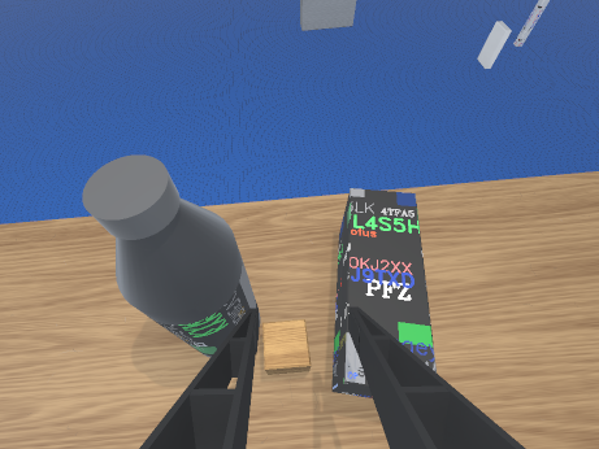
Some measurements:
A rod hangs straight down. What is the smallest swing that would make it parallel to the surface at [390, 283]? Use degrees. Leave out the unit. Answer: 90
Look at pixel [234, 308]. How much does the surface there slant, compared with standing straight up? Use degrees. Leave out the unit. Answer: 0
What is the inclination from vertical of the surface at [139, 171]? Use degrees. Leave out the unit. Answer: 90
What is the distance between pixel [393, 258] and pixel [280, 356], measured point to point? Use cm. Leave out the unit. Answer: 10.3
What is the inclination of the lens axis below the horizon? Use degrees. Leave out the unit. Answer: 57
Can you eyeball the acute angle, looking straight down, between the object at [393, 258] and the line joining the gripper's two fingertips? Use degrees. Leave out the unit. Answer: 81
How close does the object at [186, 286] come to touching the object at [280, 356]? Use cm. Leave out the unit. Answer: 0.6
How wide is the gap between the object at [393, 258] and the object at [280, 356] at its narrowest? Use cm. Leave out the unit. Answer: 1.8
